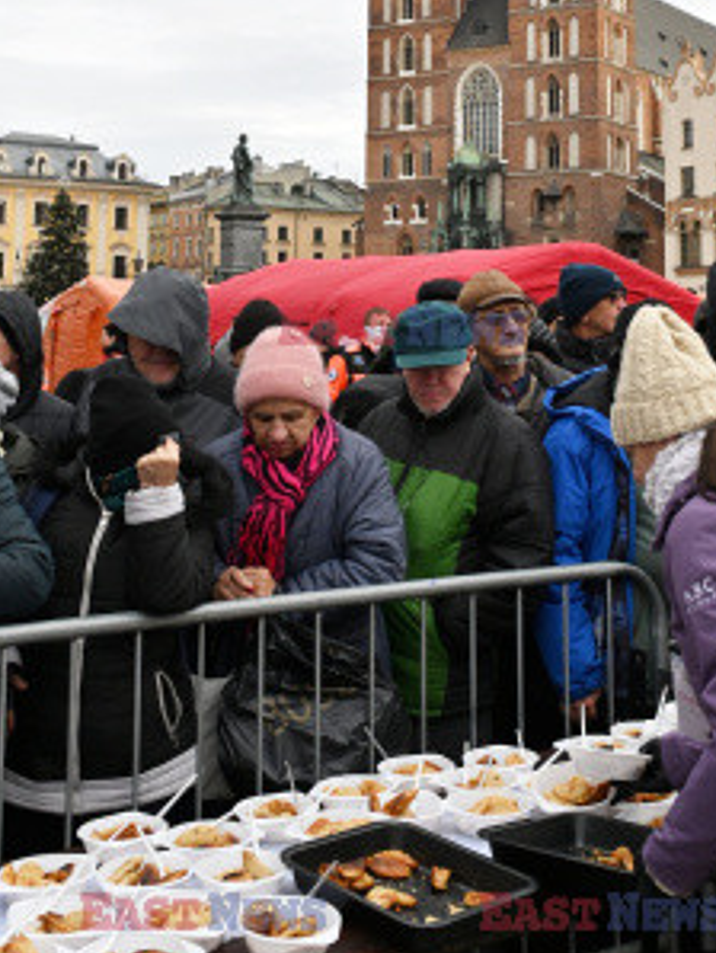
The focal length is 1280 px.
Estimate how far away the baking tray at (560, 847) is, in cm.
277.1
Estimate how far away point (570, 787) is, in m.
3.157
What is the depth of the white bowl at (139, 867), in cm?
265.2
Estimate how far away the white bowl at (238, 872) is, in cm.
261.7
